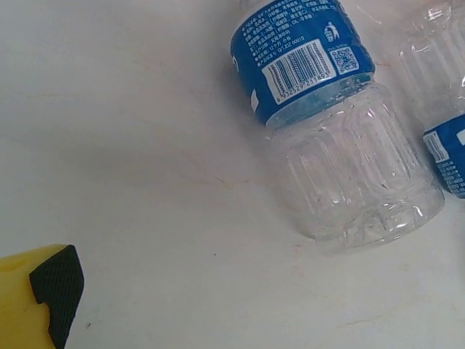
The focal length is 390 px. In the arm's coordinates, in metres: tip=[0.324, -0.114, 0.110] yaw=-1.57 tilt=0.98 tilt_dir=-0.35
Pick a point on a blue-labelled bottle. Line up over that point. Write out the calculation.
Blue-labelled bottle: at (319, 107)
Going straight down, the gripper lands at: (176, 283)
Error right in the picture: about 0.046 m
Error up in the picture: about 0.072 m
Picture right, in the arm's axes = (cos(yaw), sin(yaw)) = (cos(-1.57), sin(-1.57)) = (0.001, -1.000)
Picture up, in the arm's axes = (-sin(yaw), cos(yaw)) = (1.000, 0.001)
Move = error right * picture right + error up * picture up = 0.046 * (0.001, -1.000) + 0.072 * (1.000, 0.001) = (0.072, -0.046) m
Target = tip + move = (0.324, -0.114) + (0.072, -0.046) = (0.396, -0.160) m
Distance to move = sqrt(0.072^2 + (-0.046)^2) = 0.085 m
Lined up already (within 0.02 m)? 0.085 >= 0.02, so no
